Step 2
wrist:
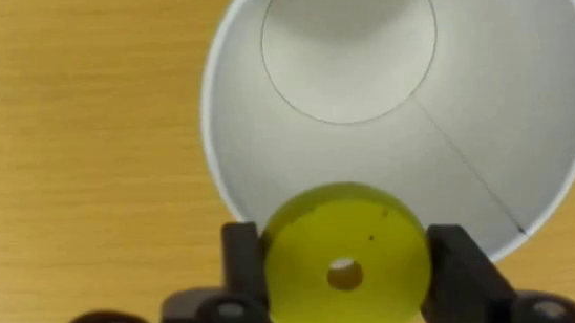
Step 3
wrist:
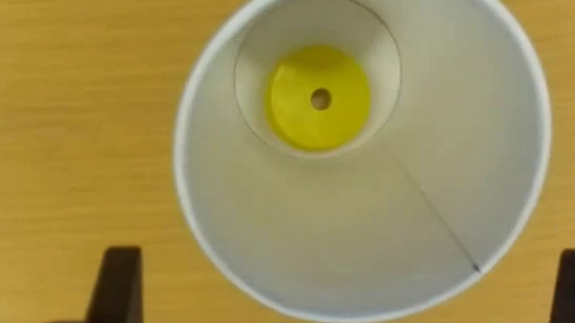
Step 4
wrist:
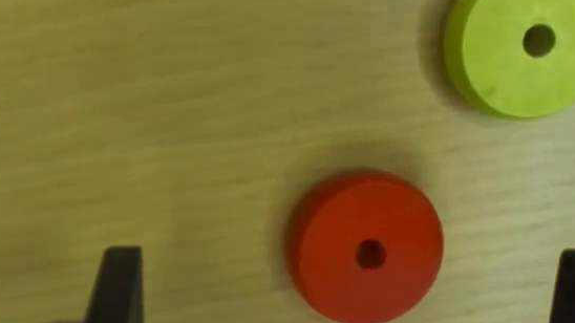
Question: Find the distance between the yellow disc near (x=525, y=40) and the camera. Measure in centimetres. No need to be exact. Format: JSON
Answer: {"result_cm": 18}

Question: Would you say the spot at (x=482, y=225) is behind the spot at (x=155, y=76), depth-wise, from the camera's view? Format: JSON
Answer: {"result": true}

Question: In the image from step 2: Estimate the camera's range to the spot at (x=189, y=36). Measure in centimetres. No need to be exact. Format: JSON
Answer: {"result_cm": 28}

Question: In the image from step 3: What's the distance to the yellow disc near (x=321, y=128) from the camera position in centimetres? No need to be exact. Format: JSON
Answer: {"result_cm": 29}

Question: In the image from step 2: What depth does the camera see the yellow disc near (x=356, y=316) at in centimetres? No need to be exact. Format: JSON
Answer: {"result_cm": 16}

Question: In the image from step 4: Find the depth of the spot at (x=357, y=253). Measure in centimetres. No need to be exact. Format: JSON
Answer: {"result_cm": 19}

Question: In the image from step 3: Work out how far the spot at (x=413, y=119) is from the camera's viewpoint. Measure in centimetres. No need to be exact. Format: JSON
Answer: {"result_cm": 26}

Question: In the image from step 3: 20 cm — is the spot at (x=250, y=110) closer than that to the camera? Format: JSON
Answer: {"result": false}

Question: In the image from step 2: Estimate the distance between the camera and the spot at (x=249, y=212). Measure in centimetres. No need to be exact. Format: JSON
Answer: {"result_cm": 19}

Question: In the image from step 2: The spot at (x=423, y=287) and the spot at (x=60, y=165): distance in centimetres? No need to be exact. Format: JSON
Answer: {"result_cm": 17}

